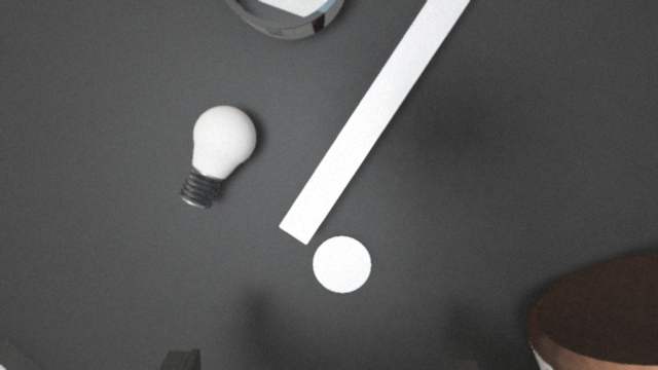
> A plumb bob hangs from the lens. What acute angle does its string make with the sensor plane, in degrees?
83 degrees
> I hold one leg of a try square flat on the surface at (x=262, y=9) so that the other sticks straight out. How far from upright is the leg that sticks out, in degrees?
0 degrees
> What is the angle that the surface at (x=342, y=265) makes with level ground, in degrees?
0 degrees
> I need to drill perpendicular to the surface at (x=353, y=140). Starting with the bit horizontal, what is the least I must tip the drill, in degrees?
90 degrees
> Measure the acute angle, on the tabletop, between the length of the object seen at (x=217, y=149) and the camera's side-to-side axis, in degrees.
63 degrees
